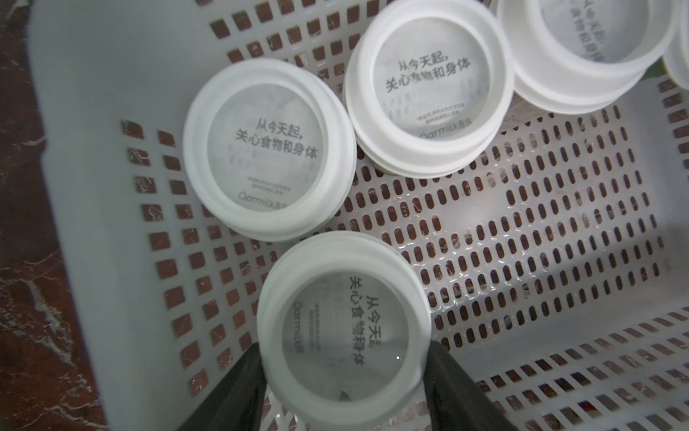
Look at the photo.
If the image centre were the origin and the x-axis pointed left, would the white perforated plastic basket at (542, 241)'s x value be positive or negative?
negative
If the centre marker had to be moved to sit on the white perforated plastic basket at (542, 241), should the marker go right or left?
right
